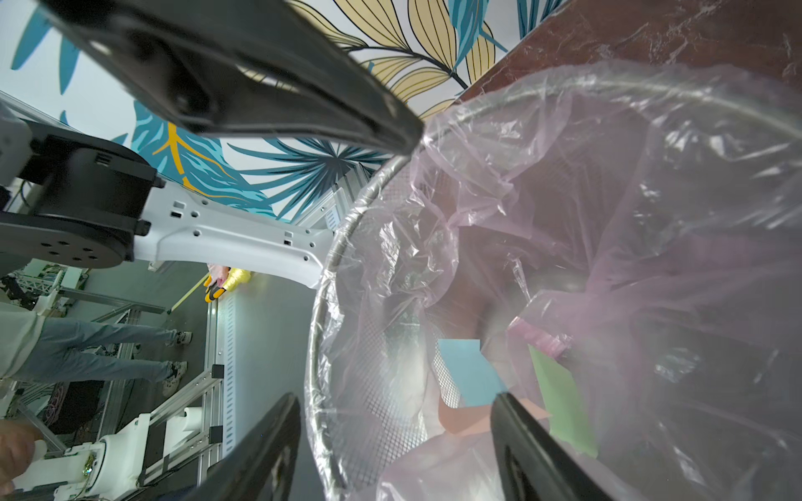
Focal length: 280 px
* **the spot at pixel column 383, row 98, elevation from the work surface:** 13.9 inches
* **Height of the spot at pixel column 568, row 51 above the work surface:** 0.0 inches
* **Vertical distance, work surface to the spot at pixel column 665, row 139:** 10.1 inches
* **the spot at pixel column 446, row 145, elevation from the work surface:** 10.2 inches
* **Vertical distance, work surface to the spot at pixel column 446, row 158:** 10.0 inches
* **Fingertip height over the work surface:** 11.8 inches
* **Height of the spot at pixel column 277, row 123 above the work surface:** 14.1 inches
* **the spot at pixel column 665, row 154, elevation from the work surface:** 9.9 inches
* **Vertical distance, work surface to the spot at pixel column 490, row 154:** 9.7 inches
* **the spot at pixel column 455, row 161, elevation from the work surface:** 9.9 inches
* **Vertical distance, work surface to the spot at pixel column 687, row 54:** 0.0 inches
